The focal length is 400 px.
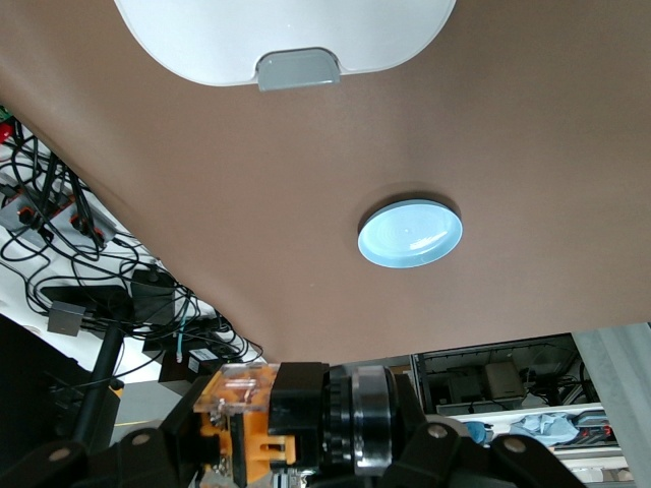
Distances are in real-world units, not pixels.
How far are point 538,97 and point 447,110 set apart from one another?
0.117m

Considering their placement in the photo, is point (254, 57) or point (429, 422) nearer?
point (429, 422)

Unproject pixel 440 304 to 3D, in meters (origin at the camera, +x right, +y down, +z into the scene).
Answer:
(0.276, 0.143, 0.958)

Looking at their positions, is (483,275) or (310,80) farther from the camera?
(483,275)

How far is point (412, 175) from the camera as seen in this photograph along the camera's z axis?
2.011ft

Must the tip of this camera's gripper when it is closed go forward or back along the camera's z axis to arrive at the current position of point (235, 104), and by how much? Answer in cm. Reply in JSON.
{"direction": "forward", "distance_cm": 34.0}

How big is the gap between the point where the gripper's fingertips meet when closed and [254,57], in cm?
24.9

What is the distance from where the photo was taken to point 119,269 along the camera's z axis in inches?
31.93

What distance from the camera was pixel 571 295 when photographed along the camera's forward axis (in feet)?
3.094

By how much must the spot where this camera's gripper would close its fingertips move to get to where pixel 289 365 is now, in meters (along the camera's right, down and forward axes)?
(-0.003, -0.016, -0.021)

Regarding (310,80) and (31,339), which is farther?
(31,339)

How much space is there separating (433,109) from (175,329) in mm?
747

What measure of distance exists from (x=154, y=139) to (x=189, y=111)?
0.076m

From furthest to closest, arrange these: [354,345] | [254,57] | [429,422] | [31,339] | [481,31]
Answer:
[354,345] > [31,339] > [481,31] > [254,57] > [429,422]

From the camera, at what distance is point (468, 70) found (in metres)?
0.475

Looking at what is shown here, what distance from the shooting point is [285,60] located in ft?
0.989

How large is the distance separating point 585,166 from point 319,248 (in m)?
0.462

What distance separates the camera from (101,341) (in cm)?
99.6

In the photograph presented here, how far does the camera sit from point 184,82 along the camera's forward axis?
1.572 feet

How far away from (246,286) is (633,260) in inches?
32.68

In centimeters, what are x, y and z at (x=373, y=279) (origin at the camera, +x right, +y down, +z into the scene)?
(10.0, 7.3, 85.7)

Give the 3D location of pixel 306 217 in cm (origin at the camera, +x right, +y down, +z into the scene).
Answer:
(-3.6, -5.0, 68.5)

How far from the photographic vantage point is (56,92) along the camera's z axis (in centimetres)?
48.3

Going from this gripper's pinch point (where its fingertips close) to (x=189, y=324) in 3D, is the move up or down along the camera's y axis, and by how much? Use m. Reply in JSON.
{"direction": "down", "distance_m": 0.133}

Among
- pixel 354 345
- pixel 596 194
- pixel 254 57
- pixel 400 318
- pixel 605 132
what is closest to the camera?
pixel 254 57

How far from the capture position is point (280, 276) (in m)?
0.836

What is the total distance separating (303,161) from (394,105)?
15.4cm
